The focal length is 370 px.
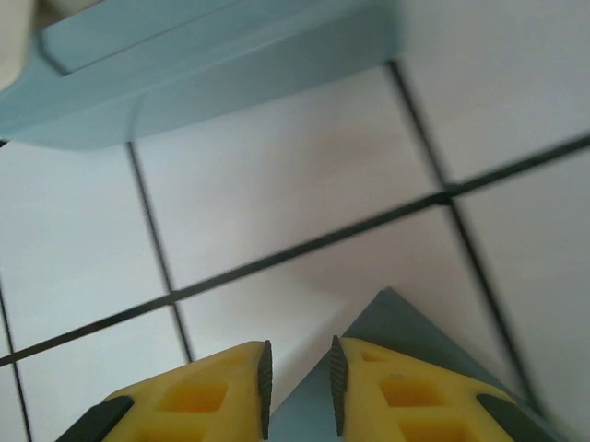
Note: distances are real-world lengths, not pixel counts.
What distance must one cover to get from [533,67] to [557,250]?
46 mm

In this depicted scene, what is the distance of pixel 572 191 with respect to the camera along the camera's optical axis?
0.09m

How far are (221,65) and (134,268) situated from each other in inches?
3.36

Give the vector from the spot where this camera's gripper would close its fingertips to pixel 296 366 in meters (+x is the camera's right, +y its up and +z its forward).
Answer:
(-0.002, -0.010, 0.020)

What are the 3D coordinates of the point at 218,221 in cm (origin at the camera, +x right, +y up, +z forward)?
(-2.6, 0.1, 12.6)

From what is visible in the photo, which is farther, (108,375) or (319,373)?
(108,375)

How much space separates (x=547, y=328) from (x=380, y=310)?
1.59 inches

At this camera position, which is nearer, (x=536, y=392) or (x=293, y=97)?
(x=536, y=392)

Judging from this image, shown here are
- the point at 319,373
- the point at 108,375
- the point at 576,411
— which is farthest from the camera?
the point at 108,375

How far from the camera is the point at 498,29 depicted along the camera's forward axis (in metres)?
0.09

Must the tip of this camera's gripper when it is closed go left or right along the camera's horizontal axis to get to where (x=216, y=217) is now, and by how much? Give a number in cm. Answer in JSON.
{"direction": "left", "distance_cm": 2.9}

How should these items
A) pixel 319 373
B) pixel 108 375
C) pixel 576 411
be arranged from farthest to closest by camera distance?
1. pixel 108 375
2. pixel 319 373
3. pixel 576 411

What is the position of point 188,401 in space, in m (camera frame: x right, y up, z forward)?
(-0.021, -0.035, 0.072)

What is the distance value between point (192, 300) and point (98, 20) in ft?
0.30

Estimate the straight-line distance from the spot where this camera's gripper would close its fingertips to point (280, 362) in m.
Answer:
0.03

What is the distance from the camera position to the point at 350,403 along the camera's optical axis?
0.07m

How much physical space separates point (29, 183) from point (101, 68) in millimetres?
95

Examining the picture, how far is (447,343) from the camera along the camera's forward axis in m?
0.10

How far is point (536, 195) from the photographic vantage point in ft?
0.29

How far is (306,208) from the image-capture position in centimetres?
11.3

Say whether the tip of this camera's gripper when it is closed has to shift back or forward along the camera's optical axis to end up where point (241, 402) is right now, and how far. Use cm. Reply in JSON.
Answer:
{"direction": "back", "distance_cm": 3.0}

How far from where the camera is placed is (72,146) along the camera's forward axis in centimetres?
14.2

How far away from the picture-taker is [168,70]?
0.10 m

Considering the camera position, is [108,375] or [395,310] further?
[108,375]

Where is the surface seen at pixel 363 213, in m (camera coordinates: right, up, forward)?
(0.020, 0.003, 0.107)

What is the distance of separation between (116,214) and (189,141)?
0.144 ft

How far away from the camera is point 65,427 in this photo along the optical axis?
6.03 inches
